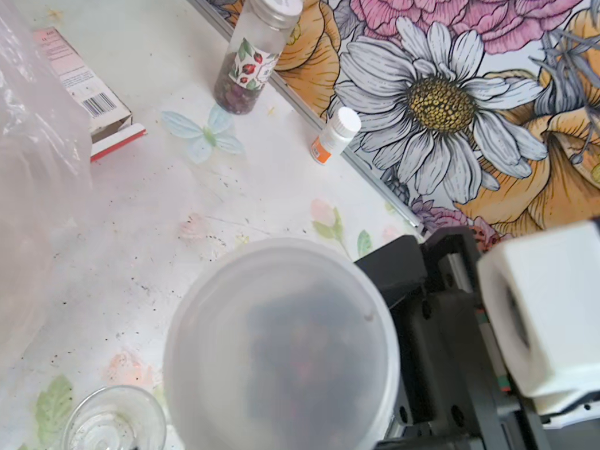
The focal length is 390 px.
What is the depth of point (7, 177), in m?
0.17
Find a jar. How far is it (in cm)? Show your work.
Position in the image: (268, 20)
Endpoints: (232, 34), (280, 53)
Apparent size = sqrt((280 - 232)^2 + (53 - 34)^2) = 52 px
True size: about 6.4 cm
Distance = focal length * true size / apparent size = 390 * 6.4 / 52 = 48.0 cm
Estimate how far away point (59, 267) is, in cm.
39.3
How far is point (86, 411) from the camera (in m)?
0.21
